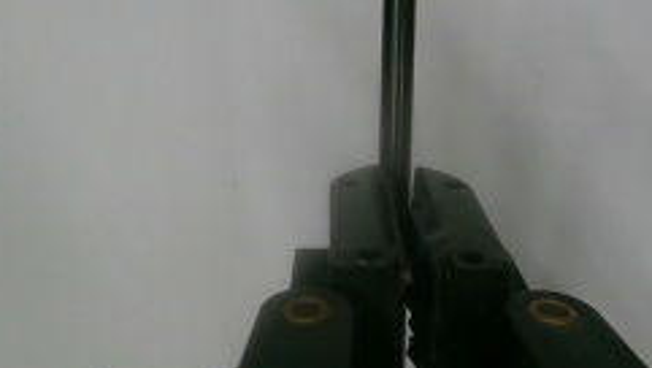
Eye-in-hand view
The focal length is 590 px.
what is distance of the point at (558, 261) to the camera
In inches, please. about 6.8 in
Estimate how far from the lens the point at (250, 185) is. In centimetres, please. about 18.3 cm
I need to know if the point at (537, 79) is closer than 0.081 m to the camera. no
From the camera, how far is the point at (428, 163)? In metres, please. about 0.181 m
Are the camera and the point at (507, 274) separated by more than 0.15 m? no
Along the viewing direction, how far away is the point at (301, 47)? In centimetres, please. about 19.4 cm
